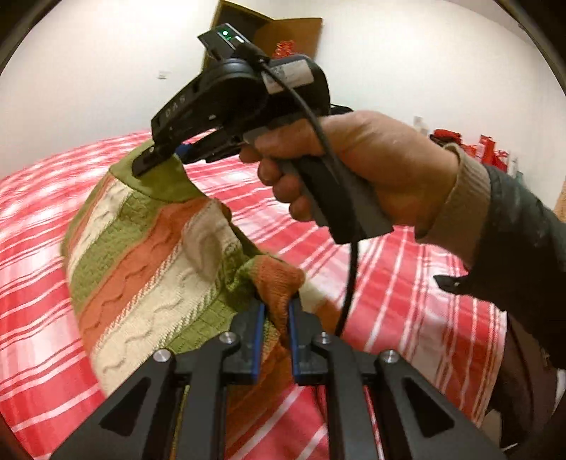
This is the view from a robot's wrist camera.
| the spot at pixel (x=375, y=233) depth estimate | 12 centimetres |
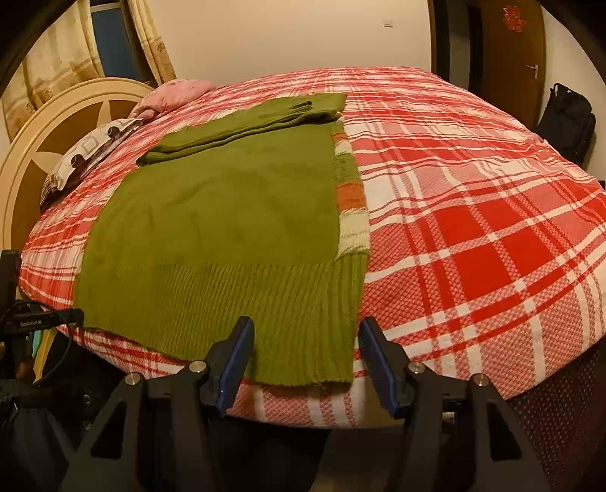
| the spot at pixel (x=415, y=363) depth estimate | 7 centimetres |
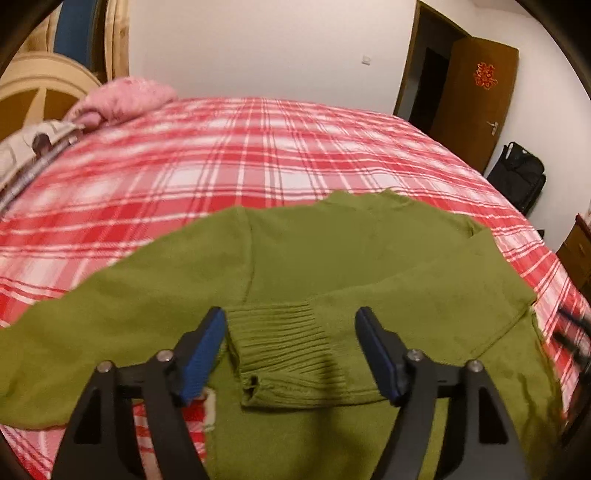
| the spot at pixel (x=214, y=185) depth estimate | 28 centimetres |
